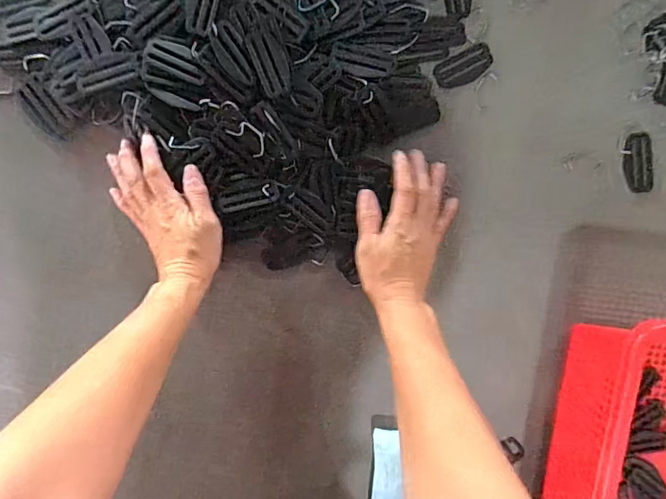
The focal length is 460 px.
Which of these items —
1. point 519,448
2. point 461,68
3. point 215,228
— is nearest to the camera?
point 215,228

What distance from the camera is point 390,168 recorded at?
0.46 metres

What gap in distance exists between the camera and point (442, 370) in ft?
1.10

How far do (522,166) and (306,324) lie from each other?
0.28 metres

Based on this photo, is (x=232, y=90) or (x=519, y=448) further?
(x=519, y=448)

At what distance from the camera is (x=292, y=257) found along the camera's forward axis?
0.47 meters

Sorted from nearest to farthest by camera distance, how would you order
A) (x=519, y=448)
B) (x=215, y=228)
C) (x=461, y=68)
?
(x=215, y=228) < (x=461, y=68) < (x=519, y=448)

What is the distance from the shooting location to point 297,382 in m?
0.50

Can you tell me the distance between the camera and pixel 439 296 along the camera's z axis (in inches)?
19.22

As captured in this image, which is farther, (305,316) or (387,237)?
(305,316)

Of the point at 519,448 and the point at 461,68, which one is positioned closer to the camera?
the point at 461,68

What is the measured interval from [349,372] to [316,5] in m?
0.36

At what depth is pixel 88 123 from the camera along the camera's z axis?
0.43 metres

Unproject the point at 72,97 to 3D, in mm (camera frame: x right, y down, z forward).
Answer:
(-246, -142, 423)

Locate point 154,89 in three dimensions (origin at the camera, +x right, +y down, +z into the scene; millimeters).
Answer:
(-166, -148, 420)

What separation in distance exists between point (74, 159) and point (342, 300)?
0.993 ft

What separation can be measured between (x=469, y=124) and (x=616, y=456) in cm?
32.2

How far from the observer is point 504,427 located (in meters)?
0.51

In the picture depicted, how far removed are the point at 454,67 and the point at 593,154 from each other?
170 millimetres

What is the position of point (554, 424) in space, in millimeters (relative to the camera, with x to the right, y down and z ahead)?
(237, 188, 504)

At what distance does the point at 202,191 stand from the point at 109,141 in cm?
11.2

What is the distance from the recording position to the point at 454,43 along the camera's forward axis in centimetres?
45.9

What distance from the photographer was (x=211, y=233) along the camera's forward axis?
1.332 ft
